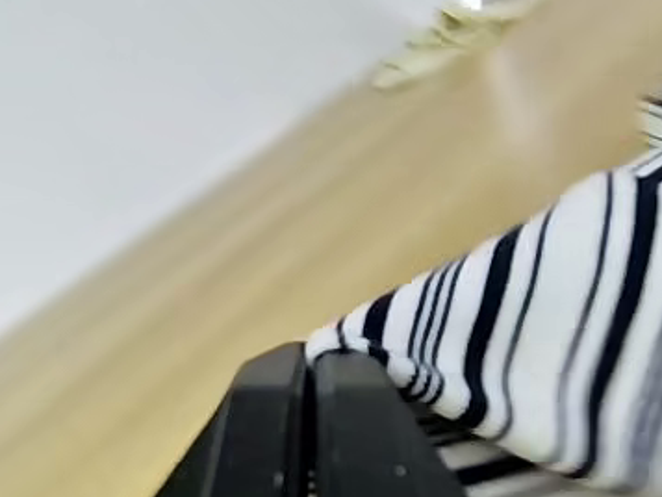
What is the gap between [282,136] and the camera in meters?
0.832

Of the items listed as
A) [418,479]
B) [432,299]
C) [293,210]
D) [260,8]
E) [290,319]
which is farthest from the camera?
[260,8]

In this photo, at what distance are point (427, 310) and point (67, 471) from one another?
11.73 inches

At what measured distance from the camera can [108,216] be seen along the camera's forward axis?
2.251 ft

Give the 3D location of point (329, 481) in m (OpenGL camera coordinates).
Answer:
(0.000, -0.026, -0.062)

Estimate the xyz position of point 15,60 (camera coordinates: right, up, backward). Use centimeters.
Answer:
(-35.0, 20.8, -62.4)

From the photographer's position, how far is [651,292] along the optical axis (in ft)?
0.372

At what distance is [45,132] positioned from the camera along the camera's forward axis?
64.3 centimetres

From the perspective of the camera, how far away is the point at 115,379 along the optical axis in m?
0.392

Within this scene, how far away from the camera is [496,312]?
0.353 ft

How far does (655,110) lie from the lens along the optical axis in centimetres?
28.5

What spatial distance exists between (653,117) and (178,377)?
11.90 inches

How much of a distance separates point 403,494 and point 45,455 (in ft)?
1.173

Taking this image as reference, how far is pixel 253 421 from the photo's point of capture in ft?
0.234

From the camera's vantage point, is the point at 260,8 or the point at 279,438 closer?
the point at 279,438

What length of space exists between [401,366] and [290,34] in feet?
2.661

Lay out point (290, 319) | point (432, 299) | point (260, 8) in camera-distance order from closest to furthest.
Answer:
point (432, 299), point (290, 319), point (260, 8)

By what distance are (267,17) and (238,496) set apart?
2.733 feet

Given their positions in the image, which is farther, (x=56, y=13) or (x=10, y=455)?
(x=56, y=13)

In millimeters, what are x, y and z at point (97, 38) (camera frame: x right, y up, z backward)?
(-278, 249, -674)

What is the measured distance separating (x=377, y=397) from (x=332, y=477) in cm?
1.7

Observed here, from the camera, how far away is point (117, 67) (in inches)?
27.16

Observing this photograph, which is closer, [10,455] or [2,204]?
[10,455]
